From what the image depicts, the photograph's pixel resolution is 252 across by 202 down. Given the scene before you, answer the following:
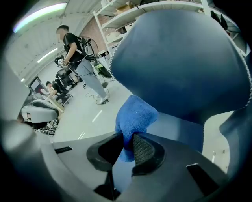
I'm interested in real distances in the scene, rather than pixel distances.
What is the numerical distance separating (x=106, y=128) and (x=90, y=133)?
0.941ft

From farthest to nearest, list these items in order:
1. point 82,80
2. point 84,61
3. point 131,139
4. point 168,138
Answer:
point 82,80 > point 84,61 > point 168,138 > point 131,139

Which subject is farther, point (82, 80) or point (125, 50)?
point (82, 80)

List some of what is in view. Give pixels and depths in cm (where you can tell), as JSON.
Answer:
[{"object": "cloth", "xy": [135, 116], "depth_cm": 10.7}, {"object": "backrest", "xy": [180, 59]}]

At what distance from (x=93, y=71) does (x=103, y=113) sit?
717 mm

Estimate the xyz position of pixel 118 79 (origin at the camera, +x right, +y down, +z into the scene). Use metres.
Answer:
(-0.032, -0.084, 0.218)

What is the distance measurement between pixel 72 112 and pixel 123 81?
185.9 centimetres

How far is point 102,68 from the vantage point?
32.28 inches

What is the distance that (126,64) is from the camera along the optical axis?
6.93 inches

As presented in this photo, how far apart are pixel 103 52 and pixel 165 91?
2.161 m

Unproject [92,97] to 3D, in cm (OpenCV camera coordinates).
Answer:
(-92.4, -11.2, 145.3)

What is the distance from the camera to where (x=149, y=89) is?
20.8cm

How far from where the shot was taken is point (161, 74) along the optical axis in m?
0.151

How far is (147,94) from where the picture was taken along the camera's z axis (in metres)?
0.230

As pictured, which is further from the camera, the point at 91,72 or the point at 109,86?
the point at 109,86

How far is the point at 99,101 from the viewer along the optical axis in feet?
3.938

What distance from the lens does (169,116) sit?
23.1 cm

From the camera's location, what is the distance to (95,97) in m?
1.392
